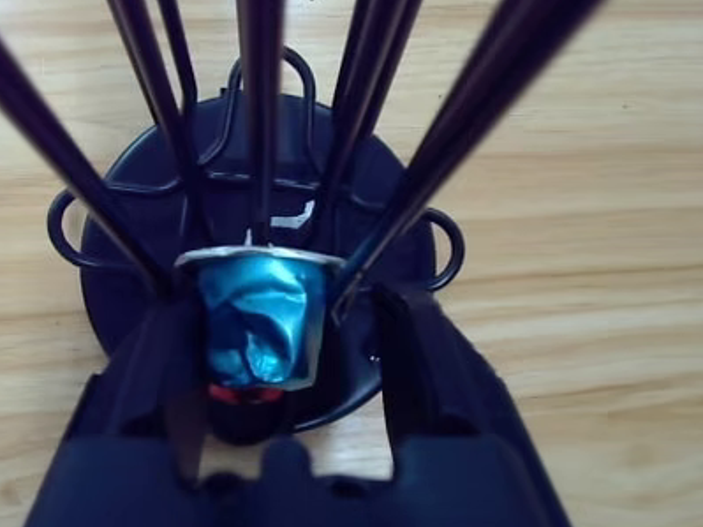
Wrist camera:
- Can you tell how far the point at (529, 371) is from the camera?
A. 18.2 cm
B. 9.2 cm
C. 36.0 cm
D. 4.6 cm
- A
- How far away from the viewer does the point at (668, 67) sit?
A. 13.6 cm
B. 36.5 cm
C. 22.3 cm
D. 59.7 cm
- C
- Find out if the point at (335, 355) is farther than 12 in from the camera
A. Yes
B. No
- B
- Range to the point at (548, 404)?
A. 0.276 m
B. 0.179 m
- B
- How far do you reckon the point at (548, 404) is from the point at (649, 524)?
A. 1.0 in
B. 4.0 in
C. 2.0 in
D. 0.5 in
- C
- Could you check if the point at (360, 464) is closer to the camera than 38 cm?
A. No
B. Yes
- B
